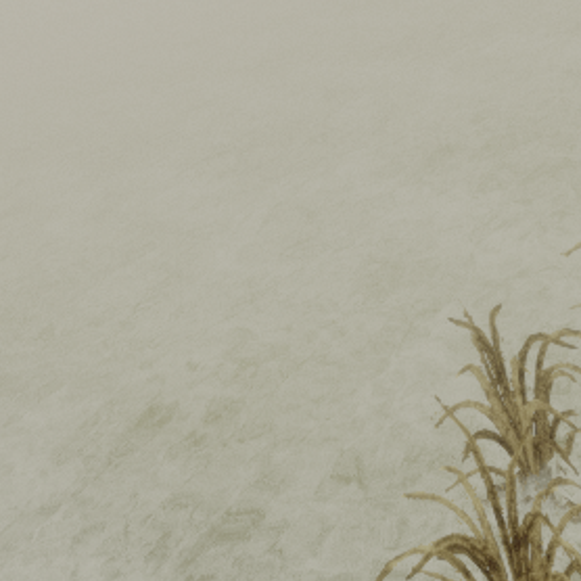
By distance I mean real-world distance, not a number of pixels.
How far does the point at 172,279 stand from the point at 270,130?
5.67 meters

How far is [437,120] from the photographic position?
36.8 ft

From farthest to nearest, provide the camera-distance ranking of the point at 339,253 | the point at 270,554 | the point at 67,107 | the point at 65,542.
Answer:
the point at 67,107
the point at 339,253
the point at 65,542
the point at 270,554

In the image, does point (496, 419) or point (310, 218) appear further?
point (310, 218)

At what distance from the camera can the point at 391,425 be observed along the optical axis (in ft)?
19.3

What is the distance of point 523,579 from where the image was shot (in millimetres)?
3122

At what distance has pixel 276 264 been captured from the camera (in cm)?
903

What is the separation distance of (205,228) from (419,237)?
13.3ft

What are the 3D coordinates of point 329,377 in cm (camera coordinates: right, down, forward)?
(39, 78, 671)

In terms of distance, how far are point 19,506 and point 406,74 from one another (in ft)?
37.2

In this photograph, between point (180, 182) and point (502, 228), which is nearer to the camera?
point (502, 228)

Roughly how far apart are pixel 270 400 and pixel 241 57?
18058 mm

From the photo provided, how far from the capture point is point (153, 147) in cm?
1665

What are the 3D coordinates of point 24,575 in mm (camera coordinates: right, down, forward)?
(-2070, 2155, 5826)

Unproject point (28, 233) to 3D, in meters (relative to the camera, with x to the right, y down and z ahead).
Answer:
(-5.22, -1.26, 13.65)

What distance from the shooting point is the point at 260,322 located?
7988mm

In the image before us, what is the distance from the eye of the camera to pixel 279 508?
5.57 meters

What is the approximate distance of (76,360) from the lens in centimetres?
860

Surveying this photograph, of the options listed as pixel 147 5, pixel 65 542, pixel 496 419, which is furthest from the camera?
pixel 147 5

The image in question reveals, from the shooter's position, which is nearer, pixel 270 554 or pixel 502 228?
pixel 270 554

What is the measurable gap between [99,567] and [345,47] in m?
16.2

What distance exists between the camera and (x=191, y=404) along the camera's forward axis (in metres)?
7.10

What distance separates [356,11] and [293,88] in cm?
749
